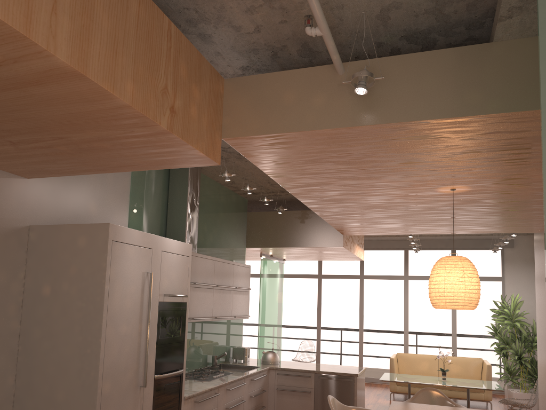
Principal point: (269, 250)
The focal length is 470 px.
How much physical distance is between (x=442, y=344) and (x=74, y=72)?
10175mm

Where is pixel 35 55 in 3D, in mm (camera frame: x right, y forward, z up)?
(-841, 1692, 702)

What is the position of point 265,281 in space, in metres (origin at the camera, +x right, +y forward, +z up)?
(-0.07, 8.47, -0.55)

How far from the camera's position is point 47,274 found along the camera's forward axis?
134 inches

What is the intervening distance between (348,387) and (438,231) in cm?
239

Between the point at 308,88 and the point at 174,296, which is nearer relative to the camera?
the point at 308,88

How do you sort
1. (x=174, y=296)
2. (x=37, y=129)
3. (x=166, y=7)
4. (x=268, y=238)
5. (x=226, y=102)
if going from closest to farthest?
(x=37, y=129)
(x=166, y=7)
(x=226, y=102)
(x=174, y=296)
(x=268, y=238)

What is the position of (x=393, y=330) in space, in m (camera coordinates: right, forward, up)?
(2.85, 10.83, -1.84)

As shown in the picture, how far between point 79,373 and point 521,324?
26.3 feet

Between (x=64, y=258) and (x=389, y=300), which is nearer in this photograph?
(x=64, y=258)

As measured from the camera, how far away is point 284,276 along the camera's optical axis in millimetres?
11843

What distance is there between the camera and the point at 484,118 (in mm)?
2549

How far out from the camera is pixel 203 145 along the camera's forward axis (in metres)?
2.77

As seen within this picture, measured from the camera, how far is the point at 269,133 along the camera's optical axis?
114 inches

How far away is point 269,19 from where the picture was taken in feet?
8.97

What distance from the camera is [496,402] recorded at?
29.9ft

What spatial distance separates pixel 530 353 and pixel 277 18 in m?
8.81

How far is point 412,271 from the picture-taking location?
1085 centimetres

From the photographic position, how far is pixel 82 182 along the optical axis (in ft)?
13.3

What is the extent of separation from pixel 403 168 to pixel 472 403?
7006 millimetres

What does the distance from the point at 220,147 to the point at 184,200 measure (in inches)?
89.9

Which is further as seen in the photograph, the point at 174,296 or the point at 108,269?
the point at 174,296

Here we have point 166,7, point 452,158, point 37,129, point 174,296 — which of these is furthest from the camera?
point 174,296
